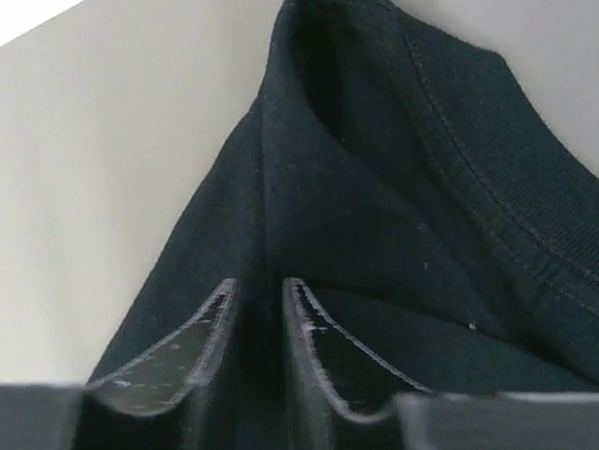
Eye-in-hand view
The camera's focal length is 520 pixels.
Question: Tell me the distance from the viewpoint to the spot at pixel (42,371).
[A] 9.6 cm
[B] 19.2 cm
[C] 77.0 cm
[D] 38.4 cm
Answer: [B] 19.2 cm

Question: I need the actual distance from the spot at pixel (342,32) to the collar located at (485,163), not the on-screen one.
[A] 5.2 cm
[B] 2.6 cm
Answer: [A] 5.2 cm

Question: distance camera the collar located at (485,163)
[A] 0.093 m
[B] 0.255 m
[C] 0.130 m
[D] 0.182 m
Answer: [C] 0.130 m

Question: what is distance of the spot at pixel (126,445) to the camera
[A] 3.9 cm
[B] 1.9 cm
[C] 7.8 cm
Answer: [A] 3.9 cm

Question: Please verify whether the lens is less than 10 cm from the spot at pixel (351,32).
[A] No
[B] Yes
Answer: [A] No

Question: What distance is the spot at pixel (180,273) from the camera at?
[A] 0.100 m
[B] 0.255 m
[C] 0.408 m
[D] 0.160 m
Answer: [D] 0.160 m

